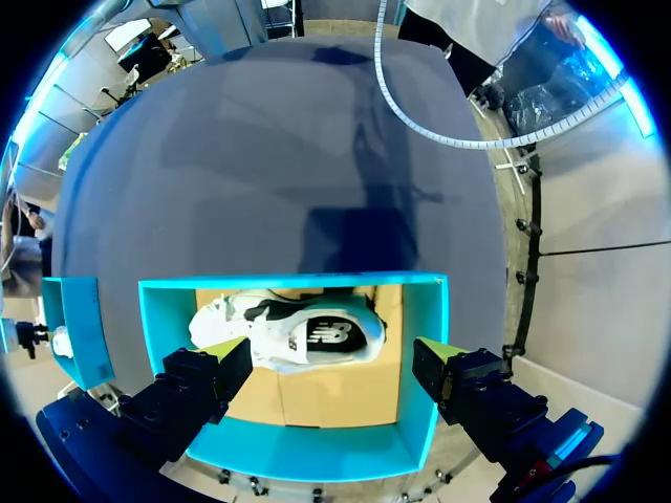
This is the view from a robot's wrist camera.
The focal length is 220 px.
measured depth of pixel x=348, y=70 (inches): 14.6
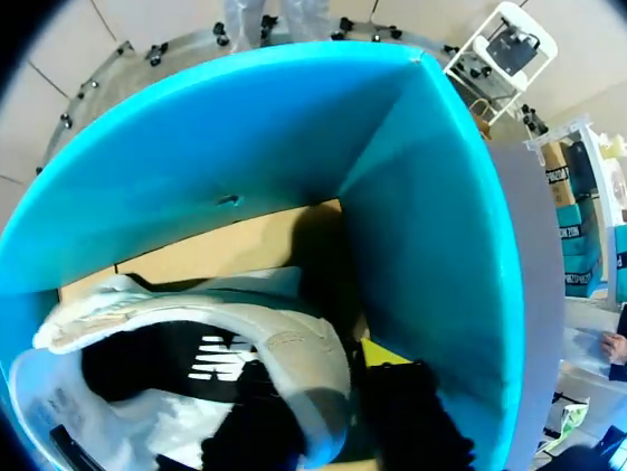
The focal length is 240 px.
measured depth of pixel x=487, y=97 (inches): 45.7
